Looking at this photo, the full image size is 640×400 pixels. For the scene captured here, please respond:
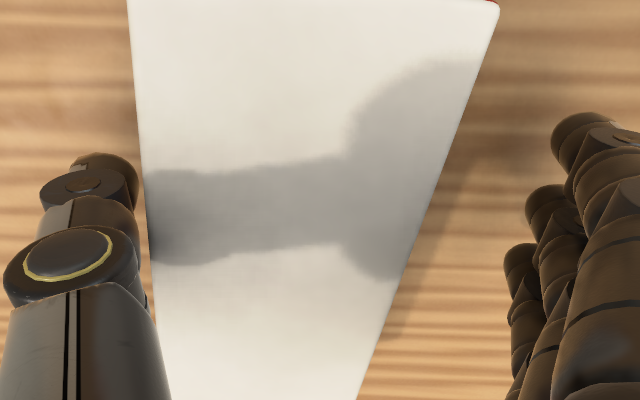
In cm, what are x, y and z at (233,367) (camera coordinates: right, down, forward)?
(-3.7, 7.2, 16.4)

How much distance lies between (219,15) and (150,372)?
8.1 centimetres

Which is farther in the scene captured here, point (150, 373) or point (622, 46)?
point (622, 46)

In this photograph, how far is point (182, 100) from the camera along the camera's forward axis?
0.10 meters

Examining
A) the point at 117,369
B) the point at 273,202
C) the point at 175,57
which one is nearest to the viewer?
the point at 117,369

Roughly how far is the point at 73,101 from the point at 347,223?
14.2 centimetres

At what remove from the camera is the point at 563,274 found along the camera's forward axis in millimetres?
112

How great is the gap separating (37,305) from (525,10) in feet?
0.60

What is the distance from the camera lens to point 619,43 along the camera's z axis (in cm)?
15.3

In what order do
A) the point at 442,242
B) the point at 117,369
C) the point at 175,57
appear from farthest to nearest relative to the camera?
the point at 442,242
the point at 175,57
the point at 117,369

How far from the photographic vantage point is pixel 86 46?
161 mm

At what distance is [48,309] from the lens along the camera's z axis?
8.1 cm

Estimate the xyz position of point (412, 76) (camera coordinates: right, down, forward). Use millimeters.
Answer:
(24, -32, 98)

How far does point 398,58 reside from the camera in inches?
3.77

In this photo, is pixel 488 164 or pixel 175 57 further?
pixel 488 164

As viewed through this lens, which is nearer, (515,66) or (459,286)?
(515,66)

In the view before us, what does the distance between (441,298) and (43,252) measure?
202 millimetres

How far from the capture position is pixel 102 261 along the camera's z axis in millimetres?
95

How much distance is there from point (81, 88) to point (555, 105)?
0.690 feet

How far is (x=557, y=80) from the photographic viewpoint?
162 mm

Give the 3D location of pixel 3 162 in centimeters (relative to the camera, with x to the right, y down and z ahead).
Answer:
(-15.9, -1.9, 19.2)

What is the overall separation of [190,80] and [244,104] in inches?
0.59

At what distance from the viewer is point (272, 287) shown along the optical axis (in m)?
0.14
